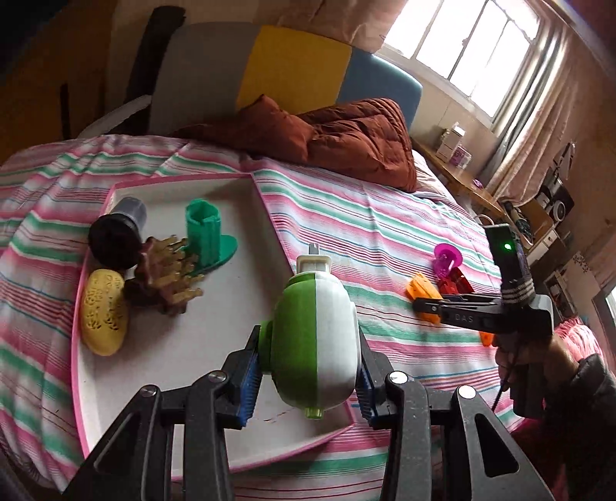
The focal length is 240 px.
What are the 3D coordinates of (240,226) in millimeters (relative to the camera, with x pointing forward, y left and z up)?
(261, 75, 49)

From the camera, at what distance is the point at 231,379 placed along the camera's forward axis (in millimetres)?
75

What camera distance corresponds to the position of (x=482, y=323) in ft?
0.560

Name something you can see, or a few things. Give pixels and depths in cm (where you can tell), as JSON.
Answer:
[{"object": "pink-rimmed tray", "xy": [77, 346]}, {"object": "green-and-white plug adapter", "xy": [313, 348], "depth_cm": 8.4}]

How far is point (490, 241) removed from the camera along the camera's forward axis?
174 millimetres

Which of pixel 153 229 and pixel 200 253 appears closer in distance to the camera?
pixel 200 253

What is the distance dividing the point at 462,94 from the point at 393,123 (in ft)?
3.712

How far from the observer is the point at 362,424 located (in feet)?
0.530

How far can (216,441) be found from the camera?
0.049 metres

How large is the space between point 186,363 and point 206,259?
0.302 feet

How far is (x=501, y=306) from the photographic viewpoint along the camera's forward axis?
0.532 feet

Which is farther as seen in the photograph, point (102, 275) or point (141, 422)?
point (102, 275)

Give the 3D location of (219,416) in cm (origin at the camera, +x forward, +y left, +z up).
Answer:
(6.3, 2.8, -4.8)

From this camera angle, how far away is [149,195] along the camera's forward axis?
0.780ft

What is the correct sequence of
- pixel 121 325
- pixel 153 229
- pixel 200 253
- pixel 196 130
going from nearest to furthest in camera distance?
pixel 121 325
pixel 200 253
pixel 153 229
pixel 196 130

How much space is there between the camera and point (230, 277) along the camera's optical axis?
0.707 ft

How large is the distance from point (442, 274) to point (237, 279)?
12.11 inches

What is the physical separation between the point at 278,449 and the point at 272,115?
44.3cm
